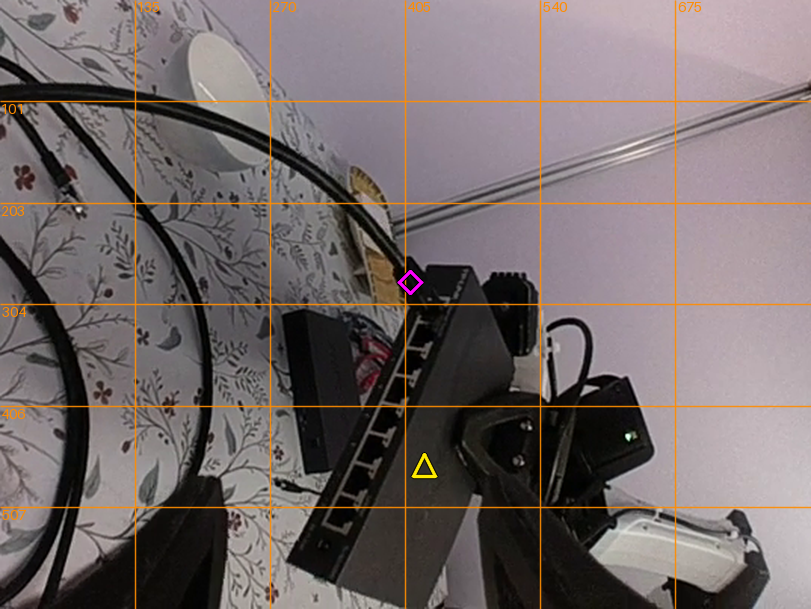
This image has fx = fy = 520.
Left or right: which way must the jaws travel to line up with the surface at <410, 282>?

right

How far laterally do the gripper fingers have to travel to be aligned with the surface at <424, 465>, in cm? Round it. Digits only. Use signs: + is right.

3

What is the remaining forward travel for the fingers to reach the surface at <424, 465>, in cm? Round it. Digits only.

9

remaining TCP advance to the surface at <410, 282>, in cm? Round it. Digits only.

13

